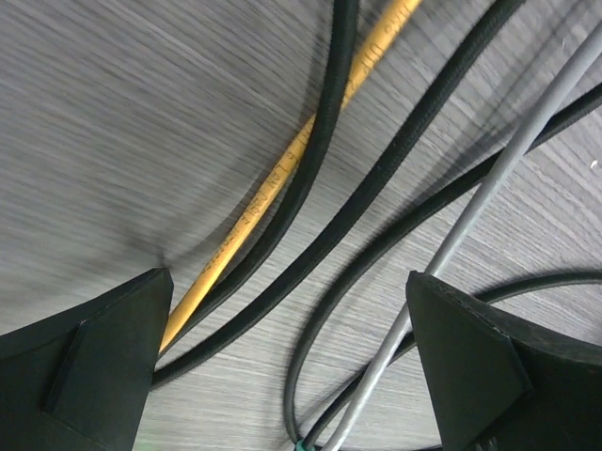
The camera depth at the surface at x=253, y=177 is 13.7 centimetres.
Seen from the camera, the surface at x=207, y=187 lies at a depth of 13.5 centimetres.
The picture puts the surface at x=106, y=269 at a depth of 14.6 centimetres.
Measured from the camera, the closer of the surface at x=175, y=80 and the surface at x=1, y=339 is the surface at x=1, y=339.
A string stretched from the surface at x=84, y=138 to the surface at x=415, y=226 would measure 12.1 centimetres.
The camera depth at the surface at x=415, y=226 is 16.3 centimetres.
